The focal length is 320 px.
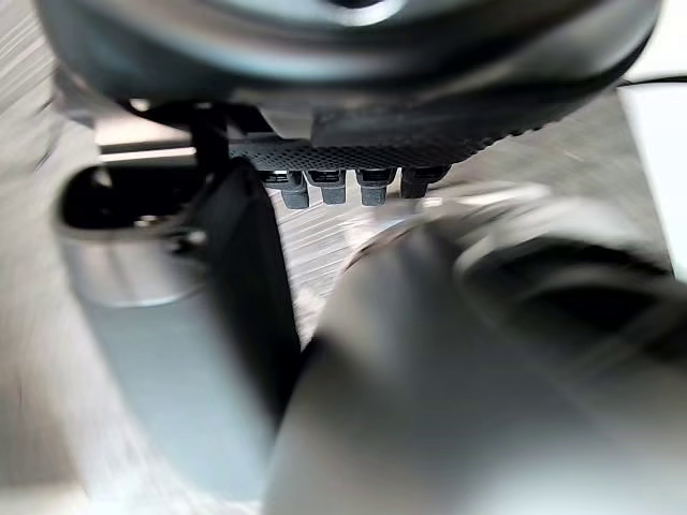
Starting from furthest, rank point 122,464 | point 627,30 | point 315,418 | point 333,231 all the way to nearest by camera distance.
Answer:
1. point 122,464
2. point 333,231
3. point 315,418
4. point 627,30

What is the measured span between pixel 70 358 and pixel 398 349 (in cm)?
107.7

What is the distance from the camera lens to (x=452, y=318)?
0.252 ft

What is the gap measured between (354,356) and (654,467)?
0.051 m

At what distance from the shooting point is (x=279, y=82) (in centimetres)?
4.7

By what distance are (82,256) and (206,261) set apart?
17 millimetres

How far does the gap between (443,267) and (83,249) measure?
84 millimetres

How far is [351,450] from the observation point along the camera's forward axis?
0.061m

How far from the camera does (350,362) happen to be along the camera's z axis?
0.240 feet

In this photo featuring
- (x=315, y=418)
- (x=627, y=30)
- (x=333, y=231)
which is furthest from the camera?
(x=333, y=231)

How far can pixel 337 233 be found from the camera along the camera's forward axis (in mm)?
655

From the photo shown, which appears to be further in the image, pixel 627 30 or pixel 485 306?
pixel 485 306

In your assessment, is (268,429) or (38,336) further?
(38,336)

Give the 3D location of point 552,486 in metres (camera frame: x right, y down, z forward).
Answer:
(0.030, 0.033, 0.047)

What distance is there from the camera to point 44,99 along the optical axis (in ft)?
2.090

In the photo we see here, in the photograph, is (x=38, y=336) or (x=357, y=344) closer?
(x=357, y=344)

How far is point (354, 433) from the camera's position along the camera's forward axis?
63 millimetres

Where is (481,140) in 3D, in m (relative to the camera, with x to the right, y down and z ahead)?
(0.027, -0.026, 0.068)

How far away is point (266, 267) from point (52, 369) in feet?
3.732

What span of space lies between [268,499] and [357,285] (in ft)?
0.181

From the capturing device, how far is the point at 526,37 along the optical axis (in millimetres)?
42

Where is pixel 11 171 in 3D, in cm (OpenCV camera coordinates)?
(-74.7, -19.9, 69.1)

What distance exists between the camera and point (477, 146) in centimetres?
7.5
